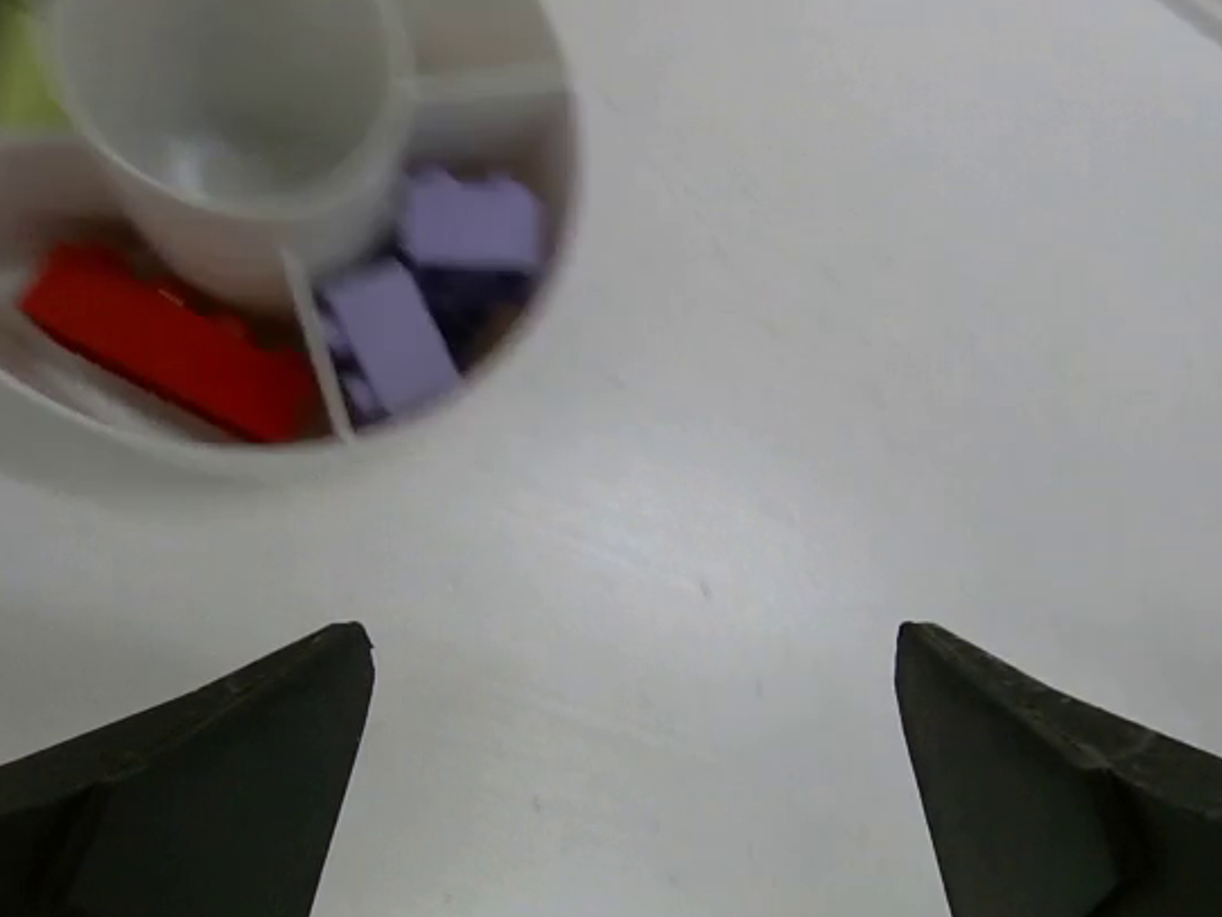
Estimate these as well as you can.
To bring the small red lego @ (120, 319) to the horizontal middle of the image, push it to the right.
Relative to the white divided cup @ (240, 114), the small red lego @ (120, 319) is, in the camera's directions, 1.4 centimetres left, 6.2 centimetres down and 2.9 centimetres back.
